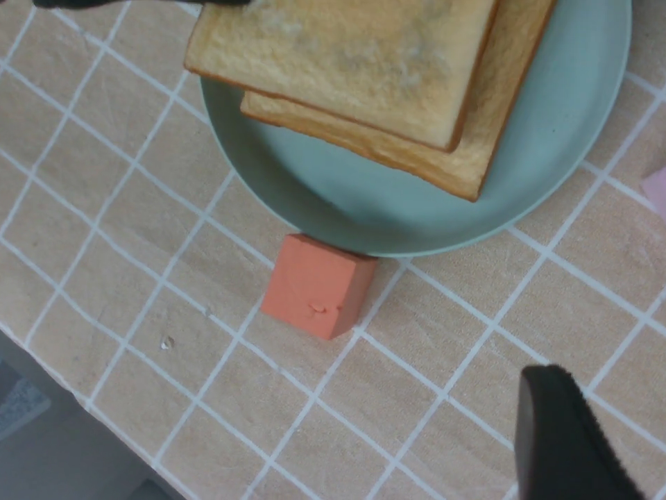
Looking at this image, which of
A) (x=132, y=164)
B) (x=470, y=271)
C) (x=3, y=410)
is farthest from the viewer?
(x=3, y=410)

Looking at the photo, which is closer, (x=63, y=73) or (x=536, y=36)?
(x=536, y=36)

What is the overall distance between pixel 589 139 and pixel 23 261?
0.29 meters

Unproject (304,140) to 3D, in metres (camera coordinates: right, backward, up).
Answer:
(-0.013, -0.301, 0.052)

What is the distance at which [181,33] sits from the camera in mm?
322

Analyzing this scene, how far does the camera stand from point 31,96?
0.35 m

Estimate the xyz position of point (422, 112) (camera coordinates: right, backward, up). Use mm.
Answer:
(33, -236, 52)

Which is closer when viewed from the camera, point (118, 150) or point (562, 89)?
point (562, 89)

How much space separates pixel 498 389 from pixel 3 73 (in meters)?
0.31

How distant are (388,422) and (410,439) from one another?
13 mm

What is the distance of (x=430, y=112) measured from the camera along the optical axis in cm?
23.5

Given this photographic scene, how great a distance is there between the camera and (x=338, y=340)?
0.977ft

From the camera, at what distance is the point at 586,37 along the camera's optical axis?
10.21 inches

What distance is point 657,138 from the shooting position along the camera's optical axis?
0.26m

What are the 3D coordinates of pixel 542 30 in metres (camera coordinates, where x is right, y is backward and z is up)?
(0.086, -0.256, 0.090)

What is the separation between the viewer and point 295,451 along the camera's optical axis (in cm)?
30.4

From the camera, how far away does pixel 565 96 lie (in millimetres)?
264

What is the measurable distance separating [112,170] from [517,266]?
209 millimetres

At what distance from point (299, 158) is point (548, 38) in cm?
12.3

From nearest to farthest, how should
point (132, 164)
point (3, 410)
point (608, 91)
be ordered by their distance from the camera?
point (608, 91), point (132, 164), point (3, 410)

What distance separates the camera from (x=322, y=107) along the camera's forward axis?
249 millimetres

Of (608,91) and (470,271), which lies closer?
(608,91)

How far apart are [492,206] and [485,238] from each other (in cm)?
2.0
